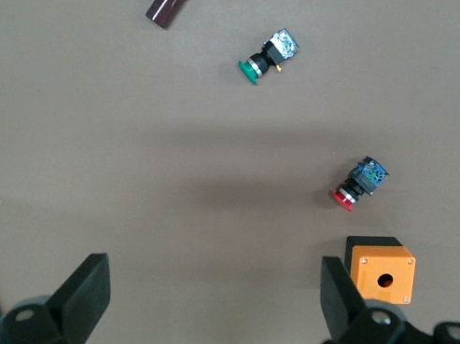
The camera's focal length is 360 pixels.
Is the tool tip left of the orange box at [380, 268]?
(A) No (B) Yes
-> B
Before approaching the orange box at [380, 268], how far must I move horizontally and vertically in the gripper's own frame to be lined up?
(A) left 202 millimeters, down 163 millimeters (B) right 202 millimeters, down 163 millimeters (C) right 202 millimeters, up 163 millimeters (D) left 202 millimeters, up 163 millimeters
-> B
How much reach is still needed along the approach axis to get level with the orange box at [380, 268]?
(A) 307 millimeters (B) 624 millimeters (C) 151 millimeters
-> A
